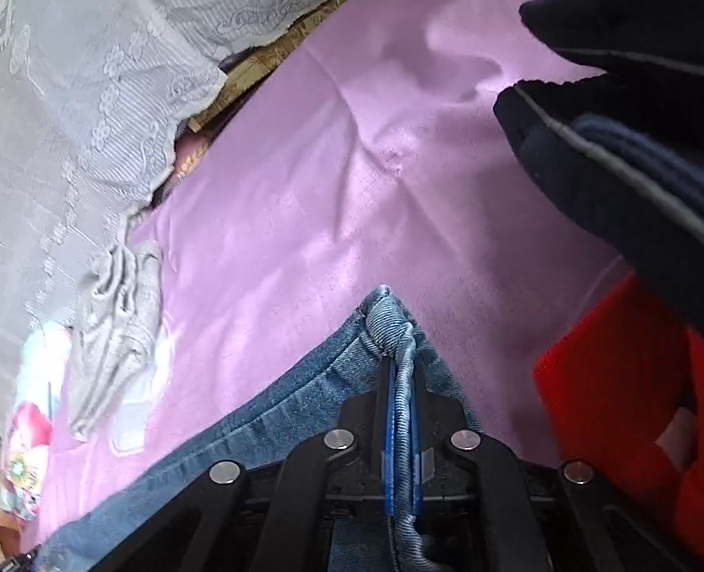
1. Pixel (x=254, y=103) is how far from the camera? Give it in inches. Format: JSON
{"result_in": 15.5}
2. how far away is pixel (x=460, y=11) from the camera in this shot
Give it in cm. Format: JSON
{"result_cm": 20.7}
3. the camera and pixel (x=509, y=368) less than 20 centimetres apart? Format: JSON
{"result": true}
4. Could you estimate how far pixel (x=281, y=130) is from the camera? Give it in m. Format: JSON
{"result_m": 0.336}
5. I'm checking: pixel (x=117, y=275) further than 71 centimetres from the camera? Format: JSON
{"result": false}
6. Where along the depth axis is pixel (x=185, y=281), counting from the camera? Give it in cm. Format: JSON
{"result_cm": 33.4}
